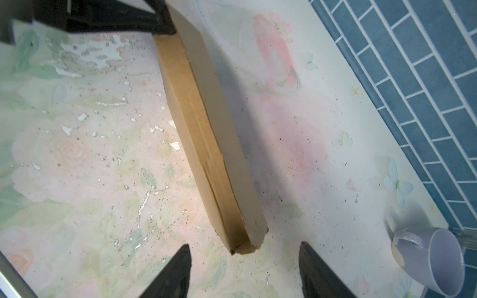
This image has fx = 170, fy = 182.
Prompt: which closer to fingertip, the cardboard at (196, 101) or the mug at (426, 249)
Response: the cardboard

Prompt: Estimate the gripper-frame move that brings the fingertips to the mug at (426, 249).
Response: 0.356 m right, 0.207 m down and 0.146 m forward

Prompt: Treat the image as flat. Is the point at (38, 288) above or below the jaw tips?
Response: below

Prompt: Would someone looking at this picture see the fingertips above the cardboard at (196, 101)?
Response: no

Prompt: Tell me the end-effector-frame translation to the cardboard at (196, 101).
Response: 0.037 m left, 0.062 m up and 0.086 m forward

